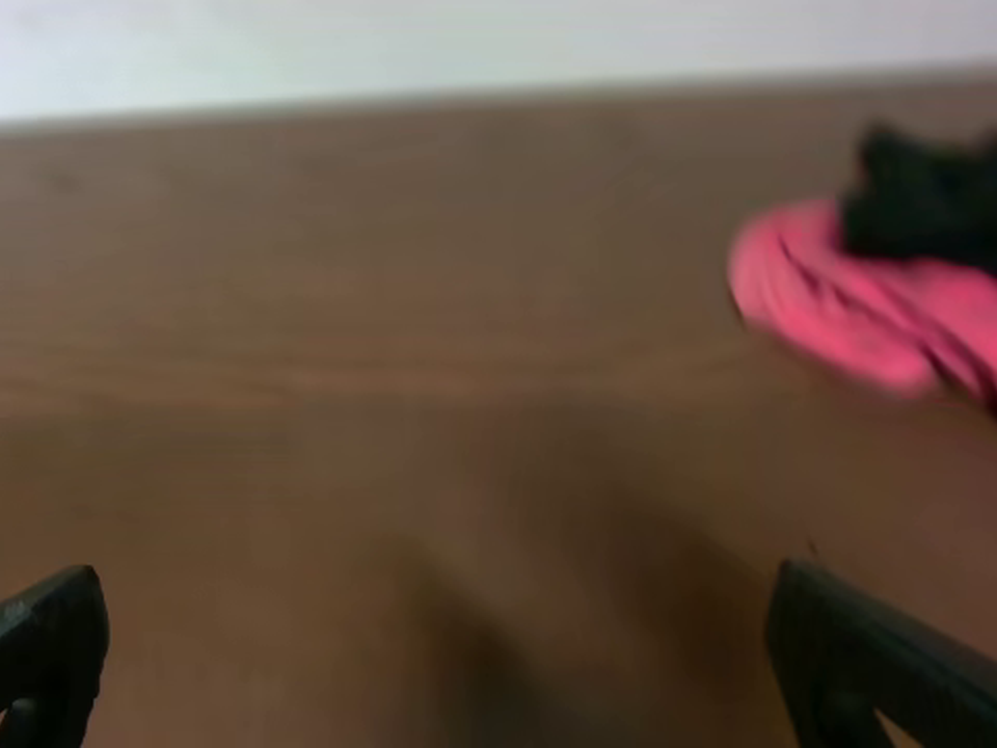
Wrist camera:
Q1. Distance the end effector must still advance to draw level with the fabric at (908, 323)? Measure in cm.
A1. 20.6 centimeters

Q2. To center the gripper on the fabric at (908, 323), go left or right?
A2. right

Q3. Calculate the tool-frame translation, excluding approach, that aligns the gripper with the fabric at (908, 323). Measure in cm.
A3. right 20.9 centimeters / down 3.2 centimeters

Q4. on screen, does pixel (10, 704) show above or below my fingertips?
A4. below

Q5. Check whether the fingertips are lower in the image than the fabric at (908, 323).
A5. yes

